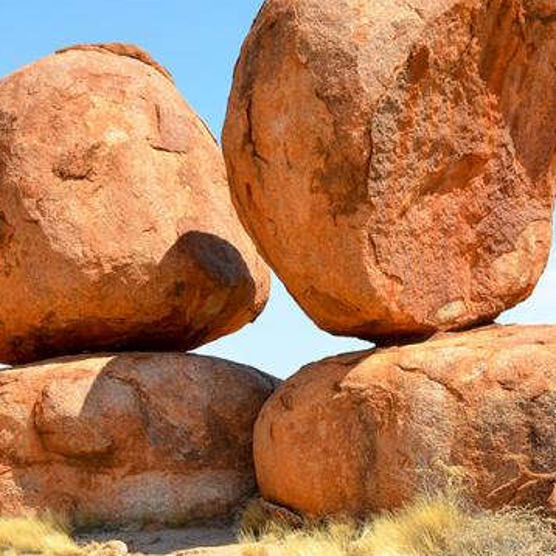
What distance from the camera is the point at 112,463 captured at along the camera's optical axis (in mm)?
9580

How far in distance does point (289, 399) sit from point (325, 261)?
3.50ft

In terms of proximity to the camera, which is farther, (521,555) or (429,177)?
(429,177)

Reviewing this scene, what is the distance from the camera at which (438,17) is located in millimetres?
8276

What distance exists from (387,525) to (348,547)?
279 millimetres

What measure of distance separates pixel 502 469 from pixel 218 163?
4.66 meters

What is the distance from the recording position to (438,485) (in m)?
7.75

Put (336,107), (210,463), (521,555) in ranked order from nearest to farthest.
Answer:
(521,555), (336,107), (210,463)

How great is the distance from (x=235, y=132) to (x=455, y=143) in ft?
5.01

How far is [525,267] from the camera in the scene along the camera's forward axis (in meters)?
9.02

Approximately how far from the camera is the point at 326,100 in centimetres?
811

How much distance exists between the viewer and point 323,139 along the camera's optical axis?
8.14 metres

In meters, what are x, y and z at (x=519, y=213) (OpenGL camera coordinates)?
(1.75, 0.47, -9.02)

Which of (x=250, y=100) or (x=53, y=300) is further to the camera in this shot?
(x=53, y=300)

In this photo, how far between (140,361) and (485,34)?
3.70 meters

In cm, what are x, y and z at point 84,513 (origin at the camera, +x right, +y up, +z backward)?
(-147, -178, -948)

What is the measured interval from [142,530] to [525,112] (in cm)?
418

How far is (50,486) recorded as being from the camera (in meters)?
9.62

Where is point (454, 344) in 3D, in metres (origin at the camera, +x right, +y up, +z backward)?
(1.15, -0.43, -8.16)

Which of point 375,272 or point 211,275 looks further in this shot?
point 211,275

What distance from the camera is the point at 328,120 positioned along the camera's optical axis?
8102 millimetres

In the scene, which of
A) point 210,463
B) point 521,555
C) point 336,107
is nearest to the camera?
point 521,555

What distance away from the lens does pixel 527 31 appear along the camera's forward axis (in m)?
8.77
